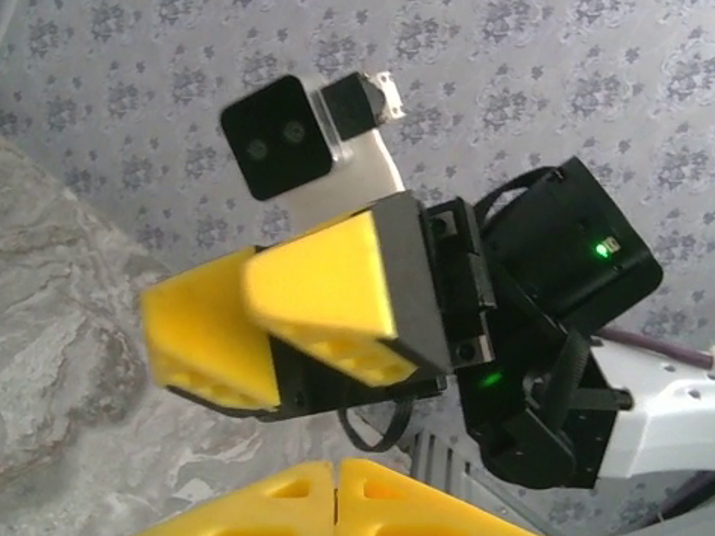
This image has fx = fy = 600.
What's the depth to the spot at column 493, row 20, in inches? 23.3 inches from the camera.
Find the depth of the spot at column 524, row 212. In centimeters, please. Somewhere near 27.1 centimeters.
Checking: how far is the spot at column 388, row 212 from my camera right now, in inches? The depth is 6.6 inches.
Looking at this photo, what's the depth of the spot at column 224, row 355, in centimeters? Estimated at 18.4 centimeters.
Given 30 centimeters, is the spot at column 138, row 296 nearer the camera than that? no
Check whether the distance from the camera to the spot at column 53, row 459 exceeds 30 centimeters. yes
